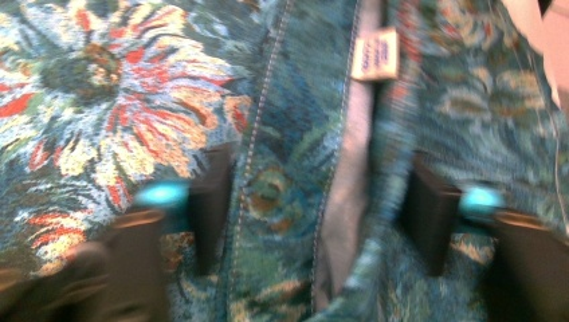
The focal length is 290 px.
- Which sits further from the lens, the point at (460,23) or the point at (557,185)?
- the point at (460,23)
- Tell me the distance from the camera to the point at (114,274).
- 5.0 centimeters
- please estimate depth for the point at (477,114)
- 17.1 centimeters
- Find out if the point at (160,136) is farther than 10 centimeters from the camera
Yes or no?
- yes
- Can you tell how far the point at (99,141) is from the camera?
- 12.8 centimeters
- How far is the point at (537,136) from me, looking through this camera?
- 16.8 centimeters
